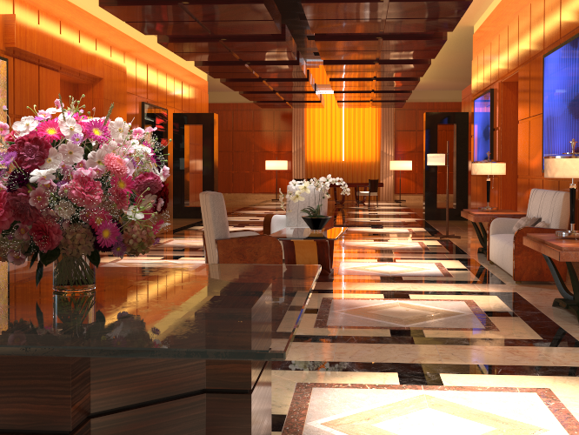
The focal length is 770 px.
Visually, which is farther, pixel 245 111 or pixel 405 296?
pixel 245 111

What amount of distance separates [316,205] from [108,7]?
377 centimetres

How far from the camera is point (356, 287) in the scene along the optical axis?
25.0 ft

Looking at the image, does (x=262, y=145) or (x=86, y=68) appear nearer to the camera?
(x=86, y=68)

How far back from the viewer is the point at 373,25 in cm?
1121

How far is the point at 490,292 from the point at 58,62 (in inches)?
289

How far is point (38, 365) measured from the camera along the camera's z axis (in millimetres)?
1964

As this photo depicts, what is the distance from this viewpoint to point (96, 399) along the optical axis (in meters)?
2.11

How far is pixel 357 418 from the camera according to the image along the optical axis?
361 cm

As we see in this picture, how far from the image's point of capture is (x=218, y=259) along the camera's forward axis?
6.46m

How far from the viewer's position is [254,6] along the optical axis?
994 cm

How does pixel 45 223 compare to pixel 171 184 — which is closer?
pixel 45 223

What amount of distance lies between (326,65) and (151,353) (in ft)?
46.7

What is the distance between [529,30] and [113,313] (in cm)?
945

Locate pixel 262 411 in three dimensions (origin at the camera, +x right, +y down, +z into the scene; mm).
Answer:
(-90, 643, 2582)

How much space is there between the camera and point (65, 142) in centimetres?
251

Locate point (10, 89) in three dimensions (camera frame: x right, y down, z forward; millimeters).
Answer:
(-3672, -1692, 10163)

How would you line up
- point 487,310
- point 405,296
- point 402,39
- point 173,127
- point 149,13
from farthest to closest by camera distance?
1. point 173,127
2. point 402,39
3. point 149,13
4. point 405,296
5. point 487,310

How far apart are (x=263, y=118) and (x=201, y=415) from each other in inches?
1086

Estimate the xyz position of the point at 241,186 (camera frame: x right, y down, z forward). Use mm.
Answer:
(-1864, -1200, 29824)

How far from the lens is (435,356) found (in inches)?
189

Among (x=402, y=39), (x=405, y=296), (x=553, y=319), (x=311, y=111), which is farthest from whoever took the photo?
(x=311, y=111)

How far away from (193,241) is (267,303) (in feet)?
33.6
